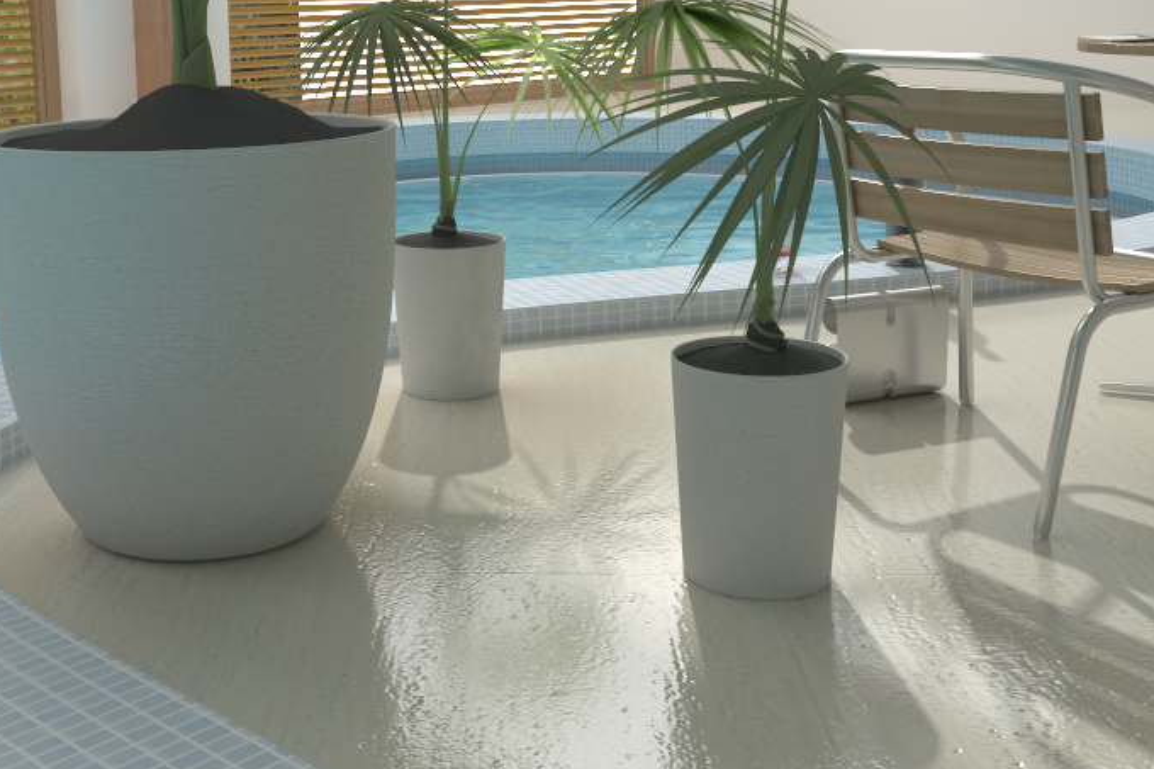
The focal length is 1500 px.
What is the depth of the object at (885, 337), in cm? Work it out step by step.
Edges: (822, 322), (948, 322)
Physical size ≈ 25.8 cm
Size in the image = 948 − 822 = 126 px
Depth = focal length × physical size / size in the image = 1500 × 25.8 / 126 = 307.1 cm
